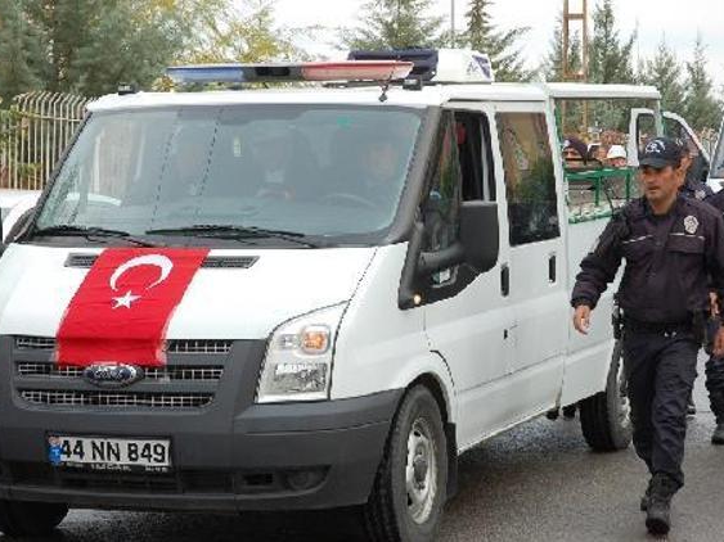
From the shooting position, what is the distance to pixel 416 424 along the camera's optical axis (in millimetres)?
6797

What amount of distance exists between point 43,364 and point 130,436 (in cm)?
50

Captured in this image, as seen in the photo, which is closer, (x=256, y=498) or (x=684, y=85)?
(x=256, y=498)

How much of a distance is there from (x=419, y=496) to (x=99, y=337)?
5.00ft

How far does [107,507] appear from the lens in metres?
6.40

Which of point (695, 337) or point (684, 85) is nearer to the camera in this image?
point (695, 337)

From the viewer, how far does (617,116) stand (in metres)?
10.2

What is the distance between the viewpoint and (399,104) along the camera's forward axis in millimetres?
7186

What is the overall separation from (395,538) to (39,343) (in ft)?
5.29

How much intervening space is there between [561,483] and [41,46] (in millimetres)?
15989

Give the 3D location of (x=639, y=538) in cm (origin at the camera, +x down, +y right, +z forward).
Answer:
(120, 124, 728)

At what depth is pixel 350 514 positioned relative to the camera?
7516mm

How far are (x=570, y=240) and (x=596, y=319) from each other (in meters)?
0.69

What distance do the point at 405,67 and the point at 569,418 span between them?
388cm

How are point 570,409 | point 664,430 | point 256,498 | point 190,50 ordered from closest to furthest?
point 256,498, point 664,430, point 570,409, point 190,50

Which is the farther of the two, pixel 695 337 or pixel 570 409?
pixel 570 409

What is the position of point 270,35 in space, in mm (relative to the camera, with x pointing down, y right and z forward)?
(-4567, -1766, 31780)

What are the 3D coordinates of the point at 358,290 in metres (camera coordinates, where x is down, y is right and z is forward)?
(0.08, -0.01, 6.38)

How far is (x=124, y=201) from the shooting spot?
7.13 m

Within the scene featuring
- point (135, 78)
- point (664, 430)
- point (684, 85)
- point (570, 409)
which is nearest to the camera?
point (664, 430)

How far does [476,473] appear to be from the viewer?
884cm

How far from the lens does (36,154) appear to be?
72.3 ft

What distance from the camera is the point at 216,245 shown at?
673 centimetres
